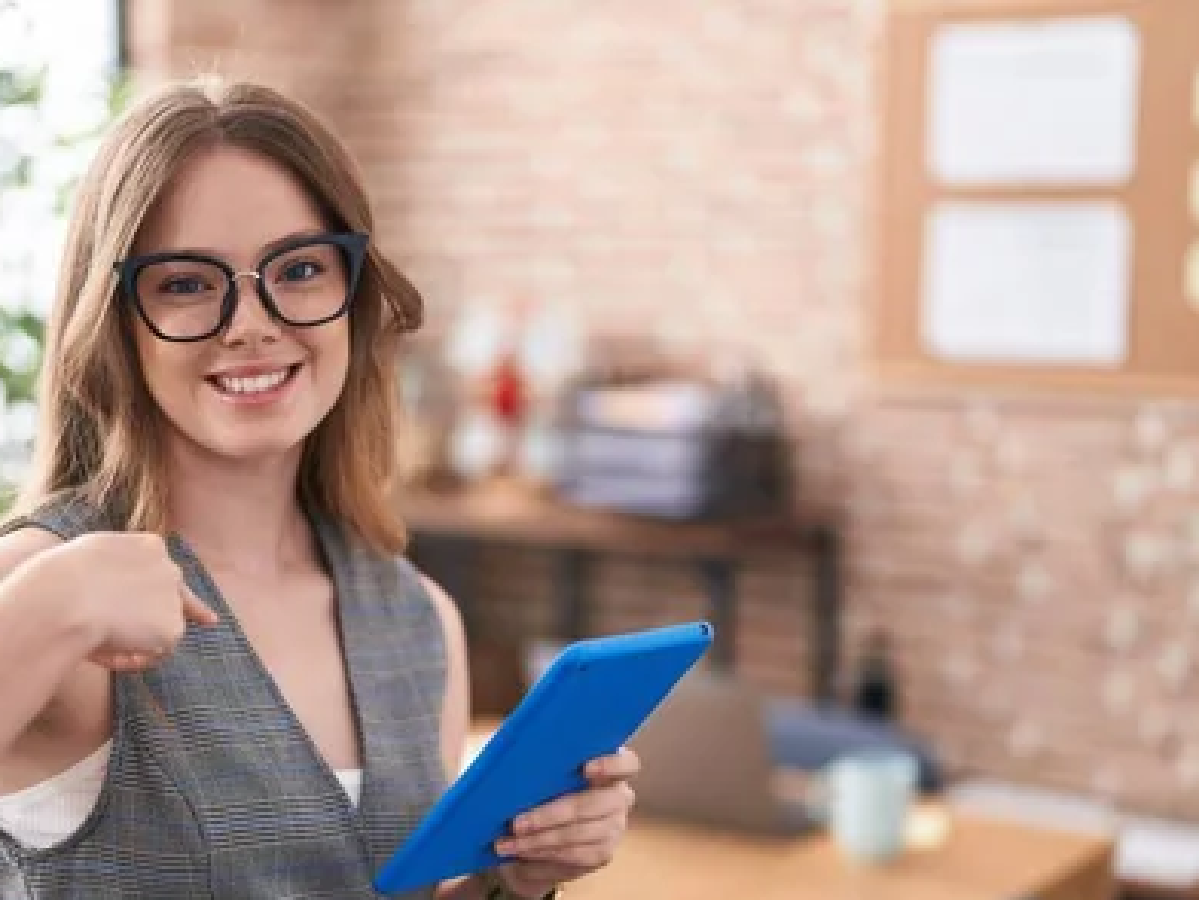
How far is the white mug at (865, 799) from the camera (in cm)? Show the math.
Edges: (871, 749), (871, 863)
Physical size ≈ 15.7 cm
Apparent size = 863 − 749 = 114 px
Focal length ≈ 2330 px
Depth = focal length × physical size / apparent size = 2330 × 15.7 / 114 = 320.9 cm
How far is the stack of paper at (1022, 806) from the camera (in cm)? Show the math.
Edges: (947, 790), (1118, 820)
Physical size ≈ 34.7 cm
Apparent size = √((1118 − 947)² + (820 − 790)²) = 174 px
Depth = focal length × physical size / apparent size = 2330 × 34.7 / 174 = 464.7 cm
